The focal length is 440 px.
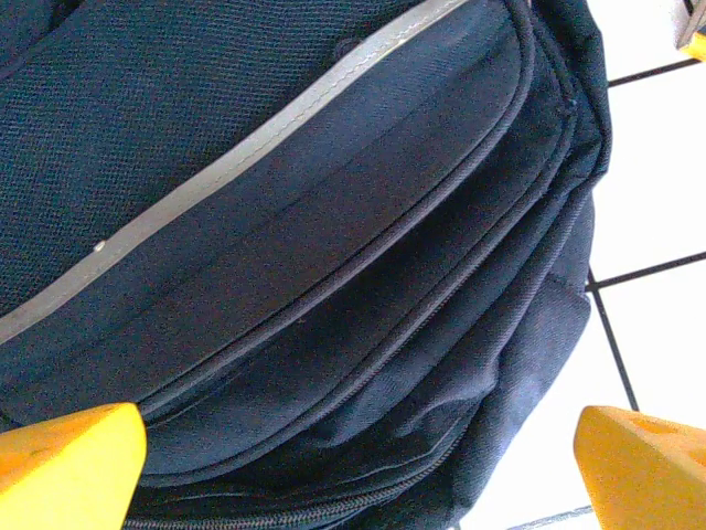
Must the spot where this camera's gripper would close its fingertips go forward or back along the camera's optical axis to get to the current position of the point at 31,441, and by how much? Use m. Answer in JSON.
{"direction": "back", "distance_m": 0.021}

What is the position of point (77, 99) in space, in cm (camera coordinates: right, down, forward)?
(-10.6, -6.5, 16.8)

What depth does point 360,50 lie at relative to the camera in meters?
0.152

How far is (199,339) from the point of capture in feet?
0.474

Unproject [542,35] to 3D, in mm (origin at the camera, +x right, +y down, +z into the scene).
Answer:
(72, -88, 164)

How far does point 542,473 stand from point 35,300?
22.6cm

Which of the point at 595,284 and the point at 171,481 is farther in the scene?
the point at 595,284

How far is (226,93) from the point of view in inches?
6.34

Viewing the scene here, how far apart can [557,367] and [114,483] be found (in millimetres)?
153

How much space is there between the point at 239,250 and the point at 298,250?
0.020 m

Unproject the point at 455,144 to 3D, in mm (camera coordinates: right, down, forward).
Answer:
(35, -42, 148)

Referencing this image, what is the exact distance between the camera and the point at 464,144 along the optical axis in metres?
0.148

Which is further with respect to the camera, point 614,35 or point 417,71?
point 614,35

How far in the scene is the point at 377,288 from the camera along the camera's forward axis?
156 millimetres

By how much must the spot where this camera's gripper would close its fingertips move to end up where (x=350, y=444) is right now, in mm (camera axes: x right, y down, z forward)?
(-2, 31, 68)

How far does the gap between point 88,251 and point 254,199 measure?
0.064 meters

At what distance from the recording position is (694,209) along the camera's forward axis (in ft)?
0.724

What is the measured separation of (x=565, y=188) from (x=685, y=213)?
0.117 metres

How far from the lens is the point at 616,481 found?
0.082 meters

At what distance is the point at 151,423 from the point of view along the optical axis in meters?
0.152

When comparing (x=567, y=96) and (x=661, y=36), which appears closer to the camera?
(x=567, y=96)

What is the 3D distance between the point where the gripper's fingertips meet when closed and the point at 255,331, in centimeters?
6.2

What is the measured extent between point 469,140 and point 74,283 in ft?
0.471

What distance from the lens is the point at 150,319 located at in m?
0.147

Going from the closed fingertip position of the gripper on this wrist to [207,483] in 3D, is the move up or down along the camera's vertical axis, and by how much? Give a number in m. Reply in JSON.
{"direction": "down", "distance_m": 0.047}
